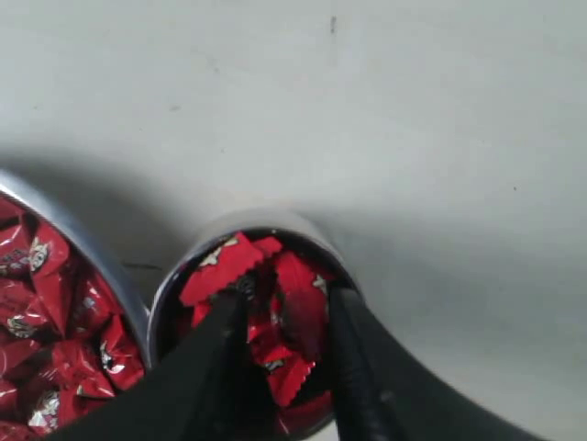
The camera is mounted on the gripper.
Question: How far should you strafe to line up with the red candy at pixel column 121, row 360 (centimeters)? A rough figure will do.
Answer: left: 7

Question: What's the z-distance of the red candy at pixel column 121, row 360 from the camera (centimeters)? A rough figure will do.
Answer: 19

